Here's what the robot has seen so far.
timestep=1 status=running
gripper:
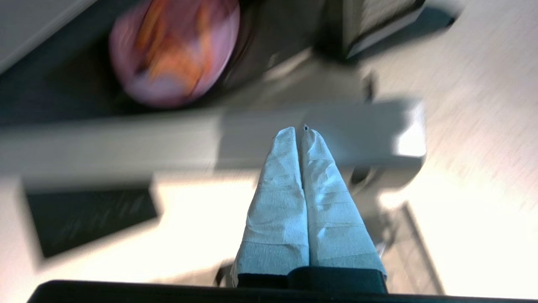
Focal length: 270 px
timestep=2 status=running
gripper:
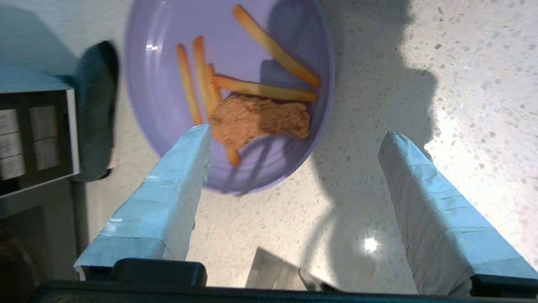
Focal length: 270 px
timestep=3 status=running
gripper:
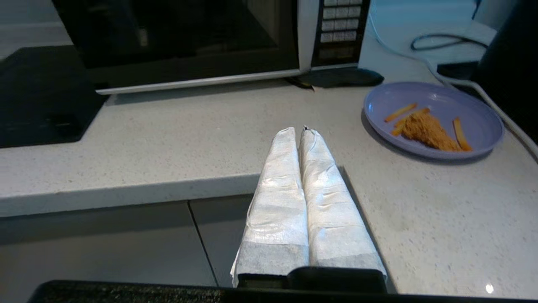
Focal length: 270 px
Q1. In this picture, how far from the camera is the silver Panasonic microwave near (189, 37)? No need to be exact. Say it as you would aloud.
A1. four hundred thirty-nine millimetres

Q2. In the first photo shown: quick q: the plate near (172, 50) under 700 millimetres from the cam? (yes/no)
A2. yes

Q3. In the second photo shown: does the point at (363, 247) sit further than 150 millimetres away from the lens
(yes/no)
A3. yes

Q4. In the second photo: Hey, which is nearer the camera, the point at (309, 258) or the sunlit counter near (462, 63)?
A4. the sunlit counter near (462, 63)

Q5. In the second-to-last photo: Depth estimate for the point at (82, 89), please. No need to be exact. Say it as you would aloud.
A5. two hundred ninety-six millimetres

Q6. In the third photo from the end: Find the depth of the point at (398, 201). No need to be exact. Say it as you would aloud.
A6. three hundred eighty-three millimetres

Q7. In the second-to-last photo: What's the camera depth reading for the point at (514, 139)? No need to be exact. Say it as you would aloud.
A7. one hundred eighty-one millimetres

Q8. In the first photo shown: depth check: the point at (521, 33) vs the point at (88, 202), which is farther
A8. the point at (88, 202)

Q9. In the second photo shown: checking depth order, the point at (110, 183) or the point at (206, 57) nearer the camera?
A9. the point at (206, 57)

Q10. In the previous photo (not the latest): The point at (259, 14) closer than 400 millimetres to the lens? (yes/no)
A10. yes

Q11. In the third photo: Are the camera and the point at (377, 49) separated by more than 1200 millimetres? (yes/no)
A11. no

